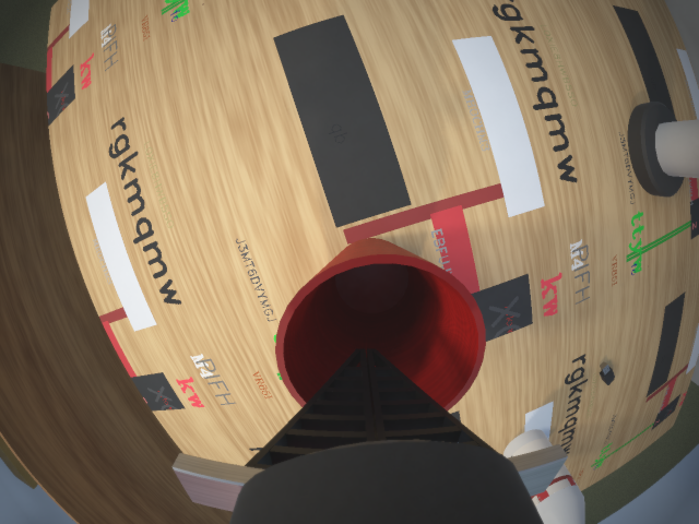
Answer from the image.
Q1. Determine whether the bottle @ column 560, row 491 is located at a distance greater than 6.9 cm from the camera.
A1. yes

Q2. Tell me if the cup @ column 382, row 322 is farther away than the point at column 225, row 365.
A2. no

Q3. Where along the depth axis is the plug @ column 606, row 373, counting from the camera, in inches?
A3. 8.4 in

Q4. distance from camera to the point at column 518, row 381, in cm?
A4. 22.3 cm

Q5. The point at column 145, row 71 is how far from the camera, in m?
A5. 0.169 m

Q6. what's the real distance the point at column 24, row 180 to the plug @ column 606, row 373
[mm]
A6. 742 mm

